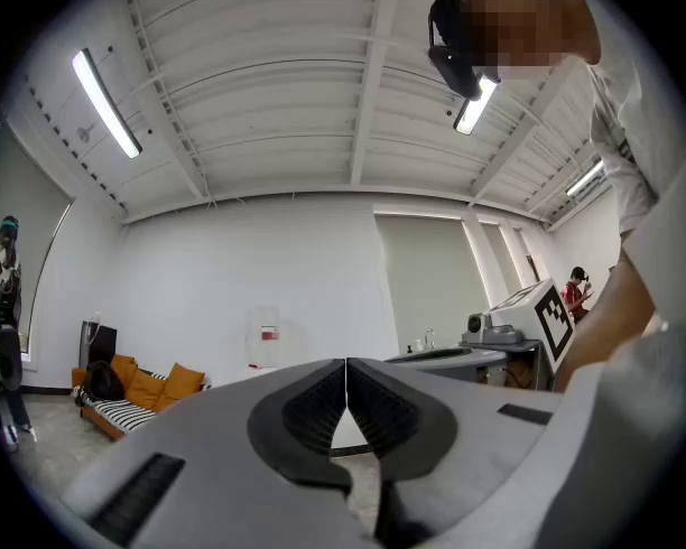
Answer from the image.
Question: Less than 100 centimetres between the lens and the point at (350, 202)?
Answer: Nope.

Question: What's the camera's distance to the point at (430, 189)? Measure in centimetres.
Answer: 204.5 centimetres.

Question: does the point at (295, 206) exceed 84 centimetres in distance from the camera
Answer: Yep.

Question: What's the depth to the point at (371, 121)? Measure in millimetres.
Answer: 1252 millimetres.

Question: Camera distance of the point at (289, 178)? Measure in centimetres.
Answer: 195.3 centimetres.

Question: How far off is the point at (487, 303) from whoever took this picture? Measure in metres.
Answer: 1.805 metres.

